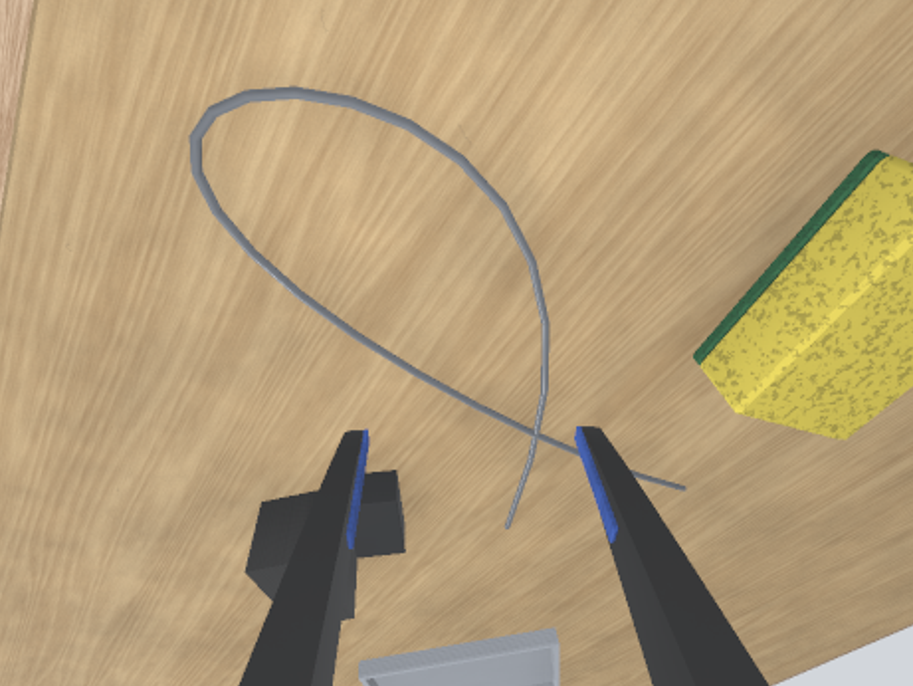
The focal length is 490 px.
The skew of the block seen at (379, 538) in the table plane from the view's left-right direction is 89°.
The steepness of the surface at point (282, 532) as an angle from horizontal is 90°.
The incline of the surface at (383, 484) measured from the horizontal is 90°.
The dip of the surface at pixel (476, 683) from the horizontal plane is 0°.
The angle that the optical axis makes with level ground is 51°.
